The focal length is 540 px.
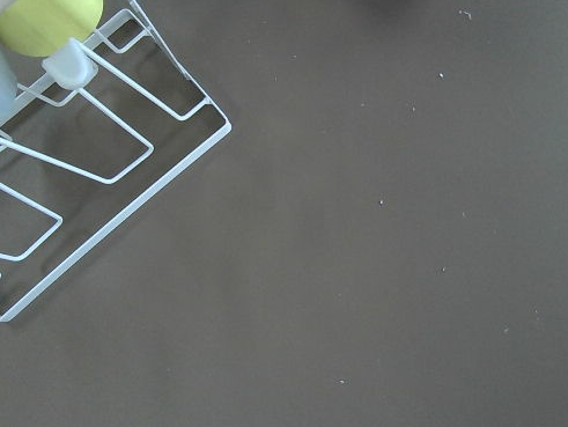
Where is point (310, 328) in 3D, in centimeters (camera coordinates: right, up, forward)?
(1.9, -8.3, 39.0)

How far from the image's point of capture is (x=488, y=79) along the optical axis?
0.406 metres

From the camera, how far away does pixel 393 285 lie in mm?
389

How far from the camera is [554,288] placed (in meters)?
0.378

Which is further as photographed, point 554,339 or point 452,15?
point 452,15

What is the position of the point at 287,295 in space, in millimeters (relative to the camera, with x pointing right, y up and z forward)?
(3, -60, 396)

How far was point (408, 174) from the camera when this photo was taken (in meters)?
0.401

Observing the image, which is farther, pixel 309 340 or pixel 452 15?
pixel 452 15

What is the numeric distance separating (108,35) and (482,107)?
302 mm

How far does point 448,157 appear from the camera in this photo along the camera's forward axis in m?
0.400

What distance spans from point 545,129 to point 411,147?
10.1cm

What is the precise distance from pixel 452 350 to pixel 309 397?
107mm

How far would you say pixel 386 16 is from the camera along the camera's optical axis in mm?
422

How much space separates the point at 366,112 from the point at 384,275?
0.411 feet

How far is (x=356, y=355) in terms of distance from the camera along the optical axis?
1.260ft

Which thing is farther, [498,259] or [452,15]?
[452,15]

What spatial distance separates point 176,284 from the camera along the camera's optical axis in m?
0.405

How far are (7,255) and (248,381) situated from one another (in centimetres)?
19.8

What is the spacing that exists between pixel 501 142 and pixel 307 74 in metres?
0.157

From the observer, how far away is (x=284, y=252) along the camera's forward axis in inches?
15.77

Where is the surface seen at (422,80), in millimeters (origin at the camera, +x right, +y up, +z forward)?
(107, 103, 411)
